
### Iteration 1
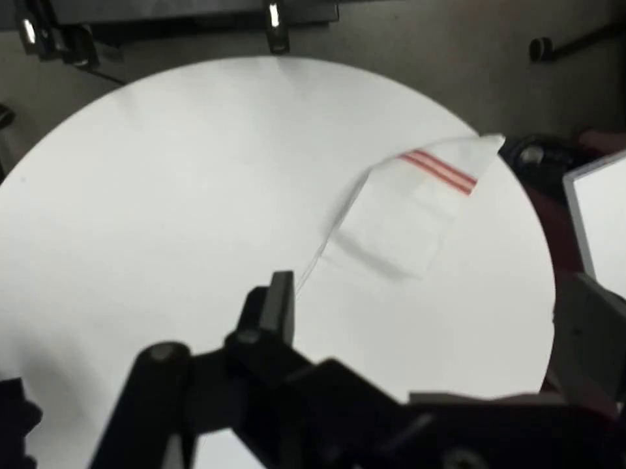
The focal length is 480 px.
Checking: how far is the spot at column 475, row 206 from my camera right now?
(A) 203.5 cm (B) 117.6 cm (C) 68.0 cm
(C)

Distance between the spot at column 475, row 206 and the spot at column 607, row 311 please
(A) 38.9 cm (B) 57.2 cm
(B)

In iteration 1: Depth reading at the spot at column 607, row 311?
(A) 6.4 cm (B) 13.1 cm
(B)


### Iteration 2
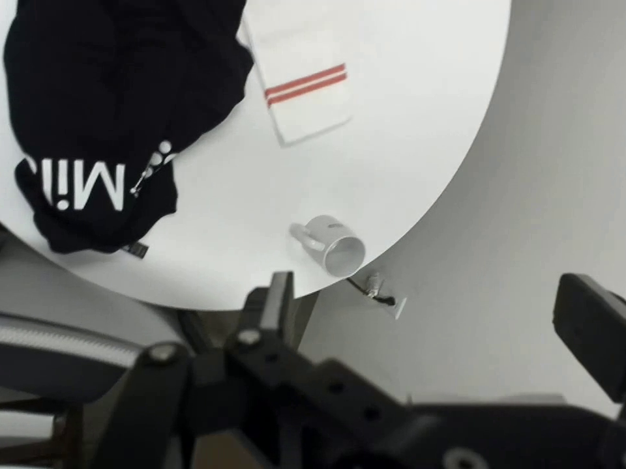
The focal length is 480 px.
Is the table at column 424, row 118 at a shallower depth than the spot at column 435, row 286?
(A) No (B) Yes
(B)

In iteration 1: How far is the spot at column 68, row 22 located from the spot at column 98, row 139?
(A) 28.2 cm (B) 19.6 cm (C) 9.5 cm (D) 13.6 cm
(B)

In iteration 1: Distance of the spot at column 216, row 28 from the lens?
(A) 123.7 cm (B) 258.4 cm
(A)

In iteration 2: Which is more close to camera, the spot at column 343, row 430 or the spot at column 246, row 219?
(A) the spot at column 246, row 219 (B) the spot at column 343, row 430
(B)

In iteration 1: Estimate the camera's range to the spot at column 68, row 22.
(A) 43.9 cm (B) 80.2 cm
(A)

